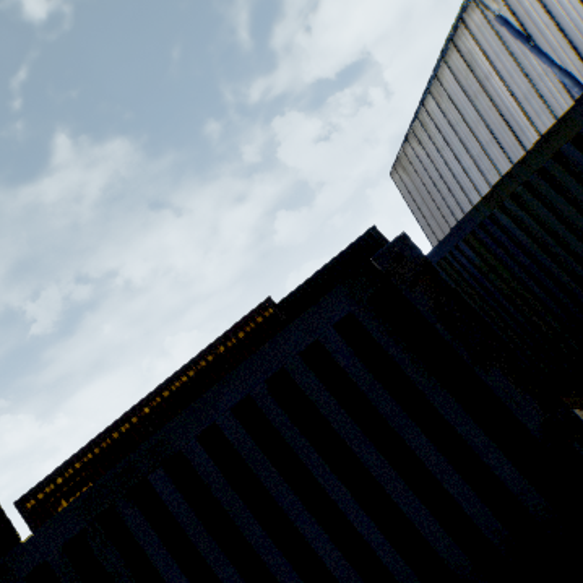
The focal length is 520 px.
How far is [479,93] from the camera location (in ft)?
93.8

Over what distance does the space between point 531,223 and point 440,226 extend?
35310 millimetres

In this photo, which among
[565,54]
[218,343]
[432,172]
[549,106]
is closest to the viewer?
[218,343]

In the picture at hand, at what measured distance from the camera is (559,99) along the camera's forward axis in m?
23.9

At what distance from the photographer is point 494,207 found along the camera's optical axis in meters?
6.21

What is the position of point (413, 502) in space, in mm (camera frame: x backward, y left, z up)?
(-3359, -742, -1345)

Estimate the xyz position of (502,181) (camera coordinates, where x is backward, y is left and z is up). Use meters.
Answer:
(-5.78, -2.12, 1.11)

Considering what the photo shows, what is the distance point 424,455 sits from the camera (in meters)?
3.42

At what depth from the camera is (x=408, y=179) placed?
4148 cm

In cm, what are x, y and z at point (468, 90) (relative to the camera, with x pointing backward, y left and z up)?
(-2933, -899, 1043)

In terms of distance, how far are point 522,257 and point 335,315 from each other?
12.3ft

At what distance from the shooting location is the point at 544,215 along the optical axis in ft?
18.5

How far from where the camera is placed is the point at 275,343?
3.54m

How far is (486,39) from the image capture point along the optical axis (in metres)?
26.3

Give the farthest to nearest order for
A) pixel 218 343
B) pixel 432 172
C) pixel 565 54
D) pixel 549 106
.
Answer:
pixel 432 172 > pixel 549 106 > pixel 565 54 > pixel 218 343

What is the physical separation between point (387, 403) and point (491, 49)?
88.7 feet

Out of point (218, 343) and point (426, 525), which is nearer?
point (426, 525)

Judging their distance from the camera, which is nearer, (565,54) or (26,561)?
(26,561)

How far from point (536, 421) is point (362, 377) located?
1.07 m

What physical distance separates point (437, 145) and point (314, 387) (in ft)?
112

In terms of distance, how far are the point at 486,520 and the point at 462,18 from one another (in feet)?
94.3

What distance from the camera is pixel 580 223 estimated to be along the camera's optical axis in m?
5.31

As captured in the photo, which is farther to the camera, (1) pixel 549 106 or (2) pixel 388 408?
(1) pixel 549 106
